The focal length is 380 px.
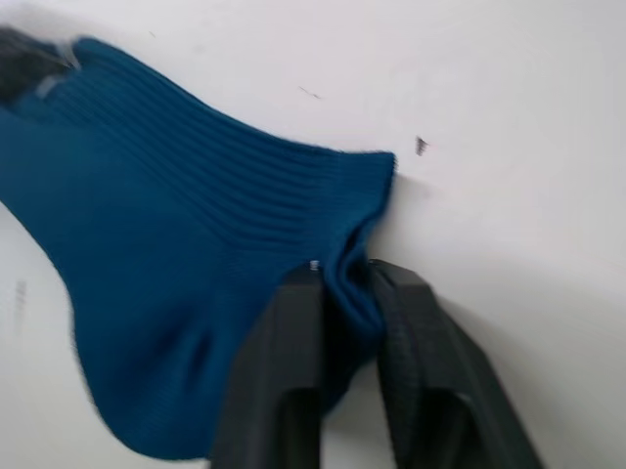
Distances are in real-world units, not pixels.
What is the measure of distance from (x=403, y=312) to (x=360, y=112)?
8.3cm

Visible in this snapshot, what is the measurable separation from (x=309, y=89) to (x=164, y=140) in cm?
5.9

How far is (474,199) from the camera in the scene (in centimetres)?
11.0

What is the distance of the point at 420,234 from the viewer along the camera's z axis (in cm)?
10.8

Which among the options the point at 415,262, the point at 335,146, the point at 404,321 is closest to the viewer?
the point at 404,321

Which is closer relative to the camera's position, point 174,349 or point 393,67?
point 174,349

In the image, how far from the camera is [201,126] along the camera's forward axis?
5.68 inches

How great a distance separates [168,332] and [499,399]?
3.30 inches

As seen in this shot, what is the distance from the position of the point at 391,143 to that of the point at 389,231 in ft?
0.104

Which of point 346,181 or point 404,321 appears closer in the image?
point 404,321

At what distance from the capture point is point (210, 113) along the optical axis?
146 millimetres

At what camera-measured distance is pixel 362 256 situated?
0.094 meters

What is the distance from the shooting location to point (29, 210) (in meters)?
0.144

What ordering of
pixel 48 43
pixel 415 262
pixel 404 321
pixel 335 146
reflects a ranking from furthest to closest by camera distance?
pixel 48 43, pixel 335 146, pixel 415 262, pixel 404 321

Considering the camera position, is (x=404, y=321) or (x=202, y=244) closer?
(x=404, y=321)

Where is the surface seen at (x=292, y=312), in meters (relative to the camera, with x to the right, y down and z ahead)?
(-0.004, 0.014, 0.067)

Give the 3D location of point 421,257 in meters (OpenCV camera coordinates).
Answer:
(0.029, 0.007, 0.104)

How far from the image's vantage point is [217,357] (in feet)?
0.321

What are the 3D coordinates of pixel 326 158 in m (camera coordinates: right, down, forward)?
(0.004, -0.023, 0.122)

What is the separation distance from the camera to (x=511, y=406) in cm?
6.1

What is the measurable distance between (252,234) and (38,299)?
0.086 meters

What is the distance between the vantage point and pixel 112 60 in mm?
173

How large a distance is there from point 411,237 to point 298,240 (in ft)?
0.104
